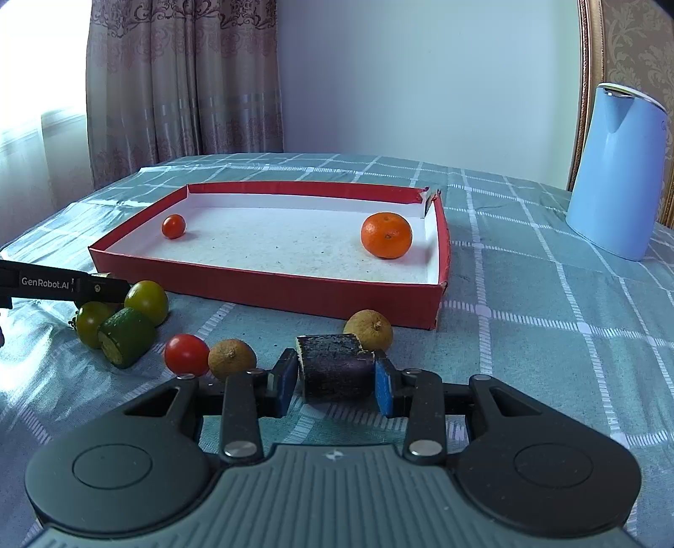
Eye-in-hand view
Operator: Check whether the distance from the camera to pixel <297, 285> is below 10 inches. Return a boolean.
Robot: True
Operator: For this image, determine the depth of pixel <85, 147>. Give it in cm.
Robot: ~68.5 centimeters
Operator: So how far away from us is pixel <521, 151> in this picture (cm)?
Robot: ~86.9 centimeters
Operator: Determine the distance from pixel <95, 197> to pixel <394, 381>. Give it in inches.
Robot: ~28.0 inches
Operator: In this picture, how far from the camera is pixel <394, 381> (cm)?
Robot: ~9.8 centimeters
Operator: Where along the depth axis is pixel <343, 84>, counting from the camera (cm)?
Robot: ~110.5 centimeters
